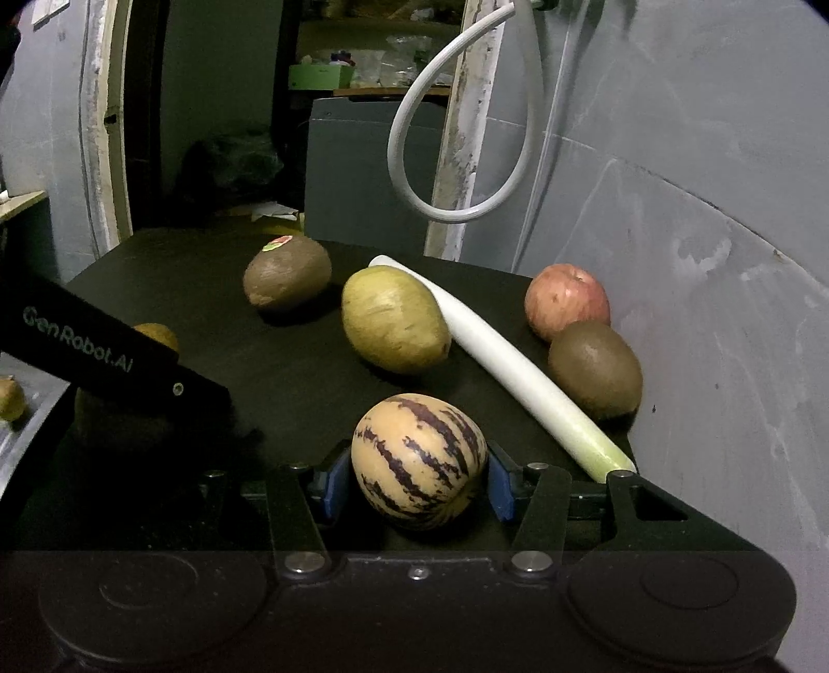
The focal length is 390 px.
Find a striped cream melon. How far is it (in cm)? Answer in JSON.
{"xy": [419, 461], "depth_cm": 11.1}
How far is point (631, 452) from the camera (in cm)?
20.5
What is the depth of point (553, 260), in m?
0.418
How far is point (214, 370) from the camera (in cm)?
20.4
